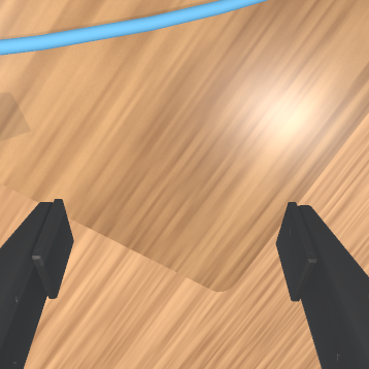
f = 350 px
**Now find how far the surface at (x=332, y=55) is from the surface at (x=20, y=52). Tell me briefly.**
About 6.1 in.

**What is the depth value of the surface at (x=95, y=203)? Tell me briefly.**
Depth: 6.9 in.

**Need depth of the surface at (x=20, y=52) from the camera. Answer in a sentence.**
The depth is 5.5 in.

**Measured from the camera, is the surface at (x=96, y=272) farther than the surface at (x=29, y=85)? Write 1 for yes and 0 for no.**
1

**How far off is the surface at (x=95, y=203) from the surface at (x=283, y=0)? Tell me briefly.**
About 5.4 in, straight-line.

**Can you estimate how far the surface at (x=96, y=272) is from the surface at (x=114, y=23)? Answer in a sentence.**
That's roughly 5.0 in.

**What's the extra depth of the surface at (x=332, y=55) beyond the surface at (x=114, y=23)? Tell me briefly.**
Close to 1.7 in.

